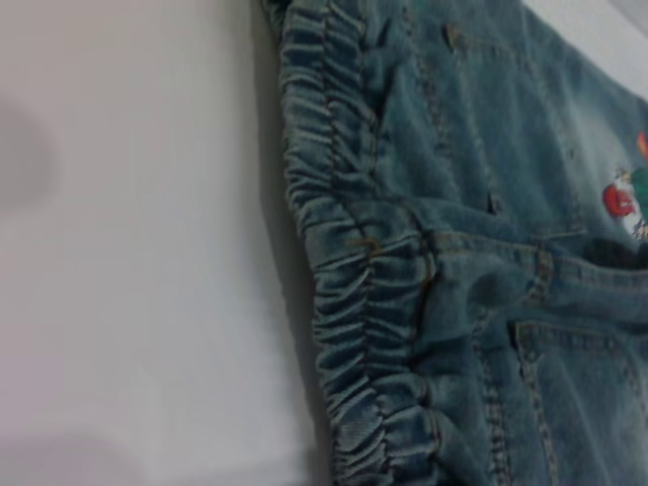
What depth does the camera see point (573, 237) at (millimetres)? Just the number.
423
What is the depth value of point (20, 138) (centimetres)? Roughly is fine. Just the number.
19
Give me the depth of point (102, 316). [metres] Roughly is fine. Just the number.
0.20
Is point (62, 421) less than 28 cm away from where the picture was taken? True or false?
True
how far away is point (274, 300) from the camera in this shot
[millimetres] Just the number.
247
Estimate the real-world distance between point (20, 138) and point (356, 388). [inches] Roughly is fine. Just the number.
6
